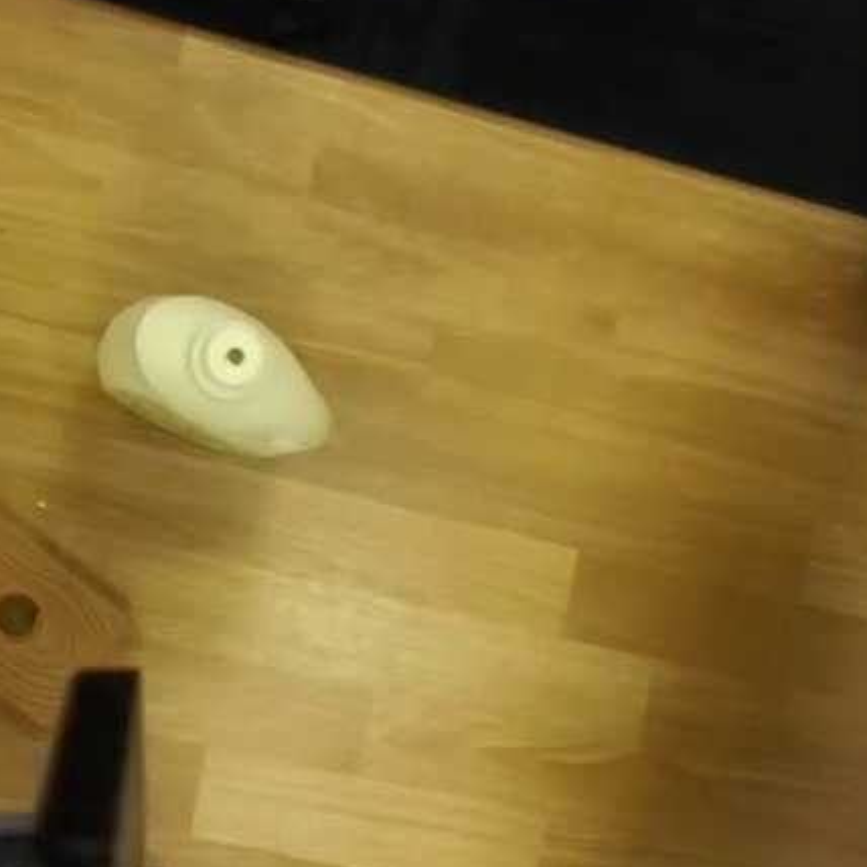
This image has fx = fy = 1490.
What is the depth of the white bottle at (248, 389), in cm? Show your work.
Physical size ~ 6.0 cm
Edge pixels: (108, 329), (328, 423)
Size in pixels = sqrt((328 - 108)**2 + (423 - 329)**2) = 239 px
Distance from the camera = focal length * physical size / size in pixels = 1490 * 6.0 / 239 = 37.4 cm
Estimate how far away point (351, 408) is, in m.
0.438
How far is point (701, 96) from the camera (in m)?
1.226
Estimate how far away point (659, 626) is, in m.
0.454
